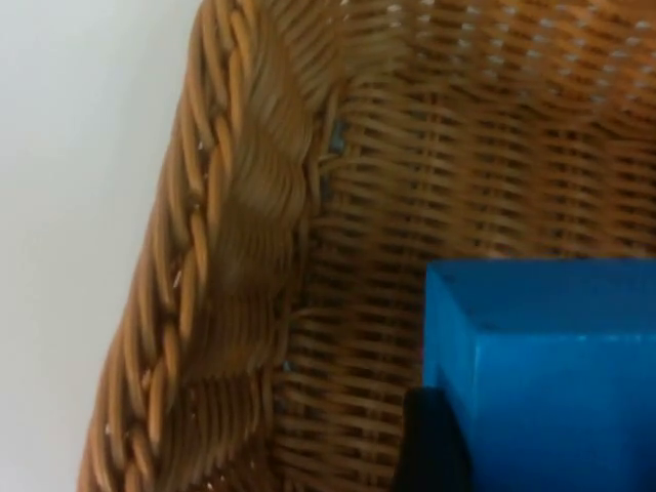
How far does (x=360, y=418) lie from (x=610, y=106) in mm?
124

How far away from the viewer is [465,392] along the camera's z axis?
103 mm

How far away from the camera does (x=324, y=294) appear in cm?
18.6

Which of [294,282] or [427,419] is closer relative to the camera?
[427,419]

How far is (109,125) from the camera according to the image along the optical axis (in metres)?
0.200

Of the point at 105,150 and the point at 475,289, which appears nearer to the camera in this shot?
the point at 475,289

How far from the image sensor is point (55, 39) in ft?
0.668

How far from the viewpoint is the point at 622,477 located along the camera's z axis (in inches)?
3.83

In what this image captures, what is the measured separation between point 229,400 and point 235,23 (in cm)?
9.0

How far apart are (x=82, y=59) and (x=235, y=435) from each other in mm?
129

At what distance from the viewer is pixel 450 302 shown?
0.120 m

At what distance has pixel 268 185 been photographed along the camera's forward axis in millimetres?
164

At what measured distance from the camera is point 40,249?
0.190 meters

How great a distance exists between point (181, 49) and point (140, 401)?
128 millimetres

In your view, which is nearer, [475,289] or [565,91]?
[475,289]

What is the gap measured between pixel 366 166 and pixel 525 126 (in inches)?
2.11

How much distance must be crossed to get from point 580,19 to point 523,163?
0.044 m

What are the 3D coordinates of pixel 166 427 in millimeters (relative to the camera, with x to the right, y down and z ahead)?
(-33, 34, 128)

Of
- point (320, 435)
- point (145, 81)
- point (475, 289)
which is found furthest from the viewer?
point (145, 81)

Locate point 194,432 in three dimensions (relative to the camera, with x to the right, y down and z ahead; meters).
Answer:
(-0.031, 0.039, 0.141)

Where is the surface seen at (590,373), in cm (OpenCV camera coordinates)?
(3.9, 1.8, 9.6)

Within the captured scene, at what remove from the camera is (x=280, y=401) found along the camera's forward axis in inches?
7.02

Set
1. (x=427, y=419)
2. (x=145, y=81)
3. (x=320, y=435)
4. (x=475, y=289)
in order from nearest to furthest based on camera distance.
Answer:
(x=427, y=419), (x=475, y=289), (x=320, y=435), (x=145, y=81)
